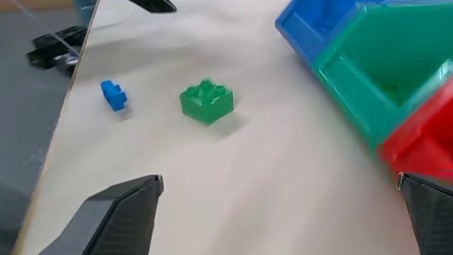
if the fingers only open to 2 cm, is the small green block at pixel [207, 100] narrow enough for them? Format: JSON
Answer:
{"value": false}
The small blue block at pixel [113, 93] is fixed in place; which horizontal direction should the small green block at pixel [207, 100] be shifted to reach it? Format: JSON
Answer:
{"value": "left"}
